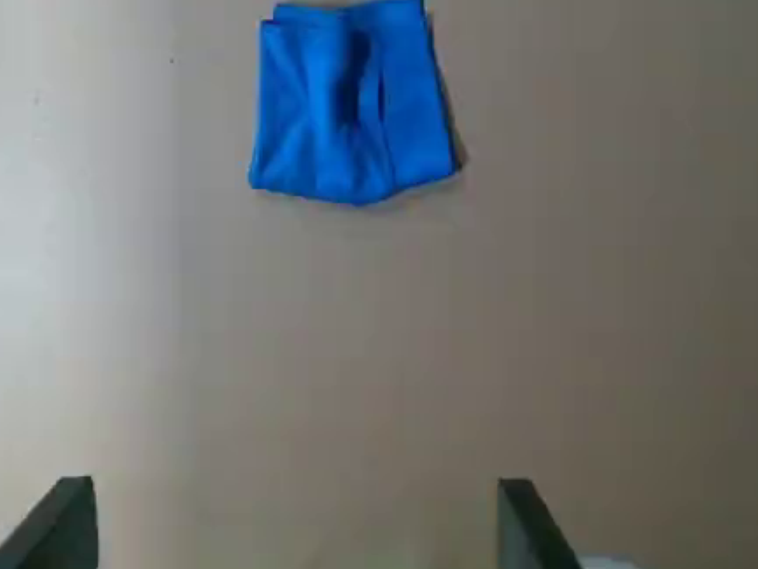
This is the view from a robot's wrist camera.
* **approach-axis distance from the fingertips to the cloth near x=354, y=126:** 0.39 metres.
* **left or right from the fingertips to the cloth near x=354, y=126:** Right.
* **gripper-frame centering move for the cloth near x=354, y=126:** Right by 0.02 metres, up by 0.11 metres.
